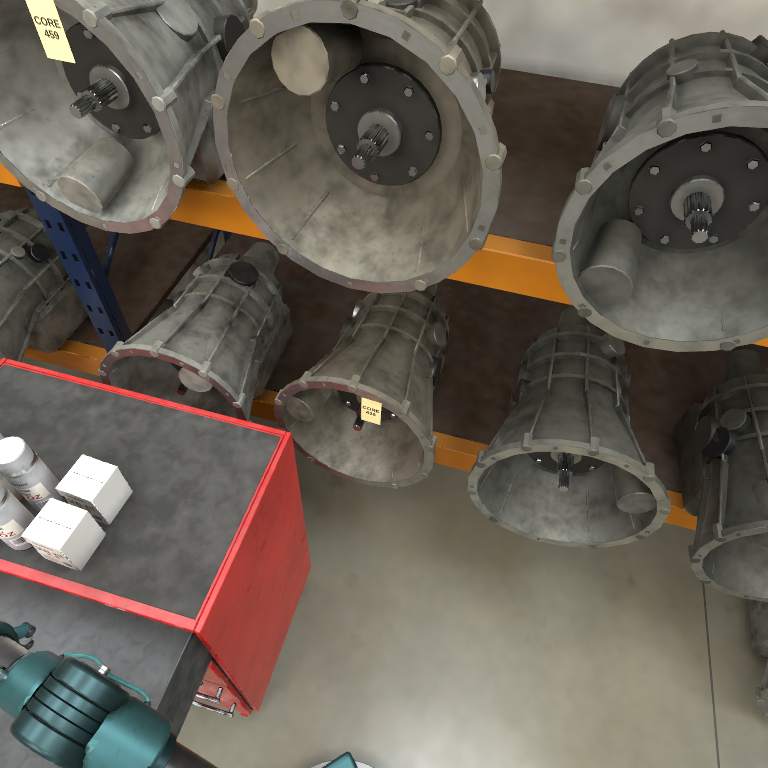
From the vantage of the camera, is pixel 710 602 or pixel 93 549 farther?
pixel 710 602

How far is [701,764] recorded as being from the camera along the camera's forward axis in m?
1.815

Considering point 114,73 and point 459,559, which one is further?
point 459,559

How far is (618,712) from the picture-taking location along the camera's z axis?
1897mm

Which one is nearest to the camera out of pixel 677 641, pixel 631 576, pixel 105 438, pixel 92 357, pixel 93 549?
pixel 93 549

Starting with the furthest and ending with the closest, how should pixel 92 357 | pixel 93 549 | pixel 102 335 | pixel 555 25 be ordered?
pixel 92 357 > pixel 102 335 > pixel 555 25 > pixel 93 549

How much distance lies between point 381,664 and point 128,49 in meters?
1.879

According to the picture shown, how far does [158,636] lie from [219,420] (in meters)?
0.502

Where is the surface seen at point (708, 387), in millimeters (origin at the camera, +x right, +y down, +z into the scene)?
(1126, 12, 1963)

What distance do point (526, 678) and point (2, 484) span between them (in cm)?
170.2

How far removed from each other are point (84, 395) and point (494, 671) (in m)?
1.584

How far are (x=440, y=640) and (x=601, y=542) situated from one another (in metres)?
0.807

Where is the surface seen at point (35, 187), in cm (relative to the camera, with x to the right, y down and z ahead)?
(-68.6, -38.7, 111.4)

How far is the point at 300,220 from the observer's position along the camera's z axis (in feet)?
3.482

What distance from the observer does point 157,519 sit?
1.212 meters

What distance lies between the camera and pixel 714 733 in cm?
187.1

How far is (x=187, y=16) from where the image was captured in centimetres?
103.3

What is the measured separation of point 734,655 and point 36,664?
221.7 cm

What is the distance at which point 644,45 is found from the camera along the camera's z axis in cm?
160.4

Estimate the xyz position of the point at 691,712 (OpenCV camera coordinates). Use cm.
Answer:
(103.6, 110.7, 190.7)

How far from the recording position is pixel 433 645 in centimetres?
200.2

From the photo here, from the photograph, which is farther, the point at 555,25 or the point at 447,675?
the point at 447,675

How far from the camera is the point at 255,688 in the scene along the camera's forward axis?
163.7 centimetres
